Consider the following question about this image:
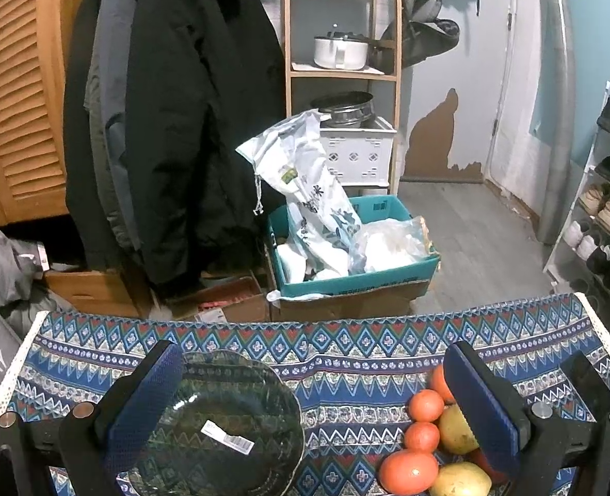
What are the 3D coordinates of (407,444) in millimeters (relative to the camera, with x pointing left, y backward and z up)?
(-124, -319, -240)

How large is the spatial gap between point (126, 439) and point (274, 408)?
0.345 metres

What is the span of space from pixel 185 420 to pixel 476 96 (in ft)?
6.314

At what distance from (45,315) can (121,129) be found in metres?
0.395

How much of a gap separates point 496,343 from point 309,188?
1.610ft

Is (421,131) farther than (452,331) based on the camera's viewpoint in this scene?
Yes

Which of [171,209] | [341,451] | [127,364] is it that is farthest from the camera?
[171,209]

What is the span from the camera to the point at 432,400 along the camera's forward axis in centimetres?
35.1

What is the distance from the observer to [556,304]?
48.4 cm

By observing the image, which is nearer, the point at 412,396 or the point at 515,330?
the point at 412,396

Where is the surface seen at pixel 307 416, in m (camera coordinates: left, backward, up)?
(-0.002, -0.370, -0.219)

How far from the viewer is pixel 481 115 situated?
1.537m

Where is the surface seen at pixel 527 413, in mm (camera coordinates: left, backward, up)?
(-59, -60, -44)

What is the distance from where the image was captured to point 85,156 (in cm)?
52.1

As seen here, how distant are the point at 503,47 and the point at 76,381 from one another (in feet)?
7.252

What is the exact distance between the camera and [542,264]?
3.853 feet

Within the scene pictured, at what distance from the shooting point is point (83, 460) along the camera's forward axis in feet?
0.155

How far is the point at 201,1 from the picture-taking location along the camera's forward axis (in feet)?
1.529

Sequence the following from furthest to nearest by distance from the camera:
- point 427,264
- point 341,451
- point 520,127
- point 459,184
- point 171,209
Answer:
point 459,184 > point 520,127 > point 427,264 > point 171,209 > point 341,451

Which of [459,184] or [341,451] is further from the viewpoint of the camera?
[459,184]

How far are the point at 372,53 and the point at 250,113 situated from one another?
1.548 ft

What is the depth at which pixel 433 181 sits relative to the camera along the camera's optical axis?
1.786 m

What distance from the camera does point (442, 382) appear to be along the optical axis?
371mm
